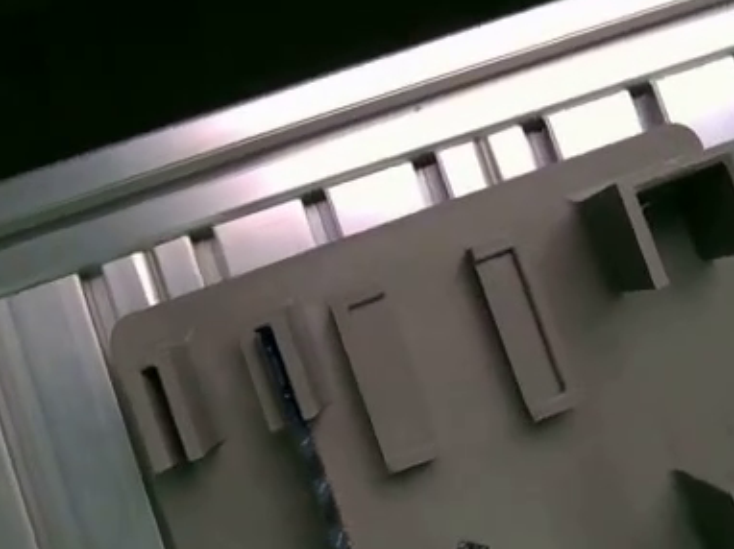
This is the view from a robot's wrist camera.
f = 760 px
[request] How far from the camera would you say the grey holder seen at [638, 413] is?
1. 35.7 cm 2. 24.6 cm
[reply] 2. 24.6 cm
[request] From the grey holder seen at [638, 413], how far is pixel [254, 283]?
1. 7.4 cm 2. 13.2 cm
[reply] 2. 13.2 cm
[request] What's the depth of pixel [112, 250] in this frame?
1. 25.6 cm 2. 13.2 cm
[reply] 1. 25.6 cm
[request] Please estimate how far pixel [485, 256] lies from pixel [287, 141].
1. 3.6 cm 2. 2.4 cm 3. 5.4 cm 4. 7.9 cm
[reply] 4. 7.9 cm
[request] Give the depth of pixel [485, 256] relative to the camera.
1. 41.2 cm 2. 23.7 cm 3. 7.8 cm 4. 13.6 cm
[reply] 2. 23.7 cm
